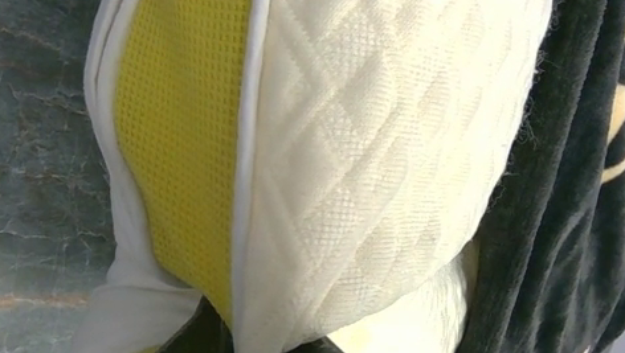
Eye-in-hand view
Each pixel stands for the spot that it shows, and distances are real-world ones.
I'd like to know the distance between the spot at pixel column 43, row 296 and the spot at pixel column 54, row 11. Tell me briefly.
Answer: Best guess: 121 mm.
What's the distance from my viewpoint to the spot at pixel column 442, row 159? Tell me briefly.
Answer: The depth is 117 mm.
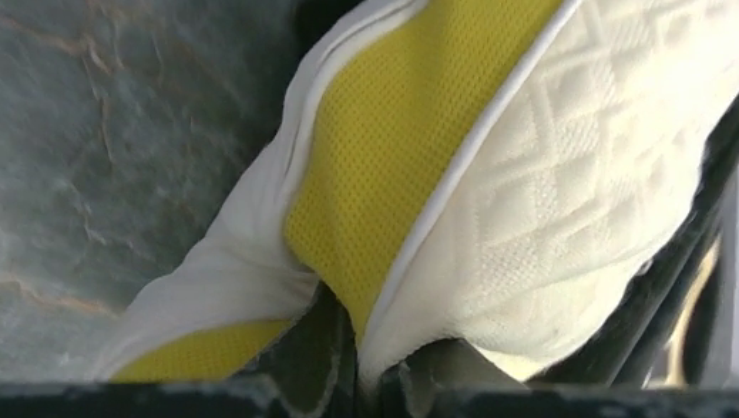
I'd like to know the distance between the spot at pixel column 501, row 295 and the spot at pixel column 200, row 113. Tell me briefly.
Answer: Best guess: 192 mm.
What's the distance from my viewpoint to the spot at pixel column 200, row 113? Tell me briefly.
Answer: The depth is 261 mm.
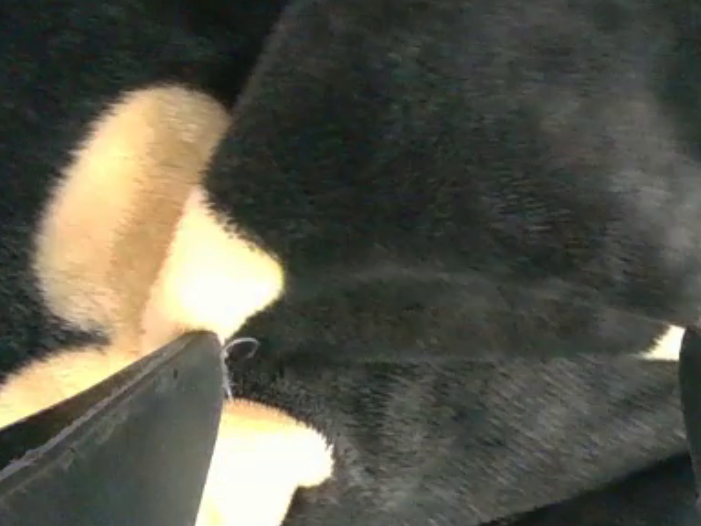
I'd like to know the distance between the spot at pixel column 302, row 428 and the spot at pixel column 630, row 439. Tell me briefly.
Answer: Best guess: 81 mm.
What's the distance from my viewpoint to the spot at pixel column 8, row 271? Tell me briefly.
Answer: The depth is 134 mm.
